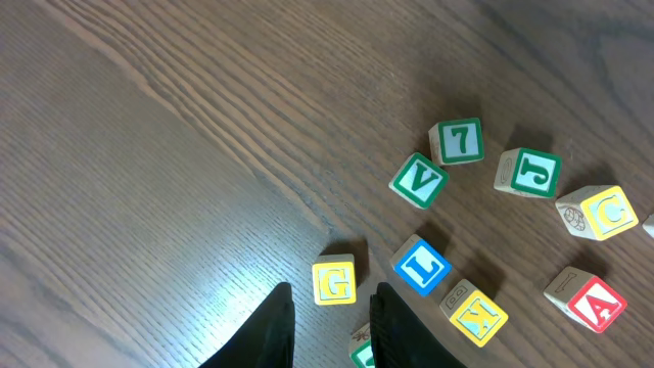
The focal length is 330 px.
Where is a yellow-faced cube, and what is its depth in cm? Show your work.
Location: (332, 269)
Edge pixels: (313, 281), (354, 278)
Apparent size = sqrt((354 - 313)^2 + (281 - 278)^2) = 41 px
Actual size: about 3.0 cm
Depth = focal length * actual size / apparent size = 330 * 3.0 / 41 = 24.1 cm
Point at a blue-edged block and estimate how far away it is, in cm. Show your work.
Location: (421, 266)
Edge pixels: (406, 280), (434, 250)
Apparent size = sqrt((434 - 406)^2 + (280 - 250)^2) = 41 px
Actual size: about 2.9 cm
Depth = focal length * actual size / apparent size = 330 * 2.9 / 41 = 23.3 cm
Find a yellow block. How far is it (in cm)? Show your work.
Location: (480, 317)
Edge pixels: (463, 304), (494, 332)
Apparent size = sqrt((494 - 463)^2 + (332 - 304)^2) = 42 px
Actual size: about 3.0 cm
Depth = focal length * actual size / apparent size = 330 * 3.0 / 42 = 23.6 cm
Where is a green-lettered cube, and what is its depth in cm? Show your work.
Location: (421, 178)
Edge pixels: (400, 167), (438, 194)
Apparent size = sqrt((438 - 400)^2 + (194 - 167)^2) = 47 px
Actual size: about 3.2 cm
Depth = focal length * actual size / apparent size = 330 * 3.2 / 47 = 22.5 cm
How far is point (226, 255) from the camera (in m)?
0.278
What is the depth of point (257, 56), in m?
0.279
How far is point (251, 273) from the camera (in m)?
0.276
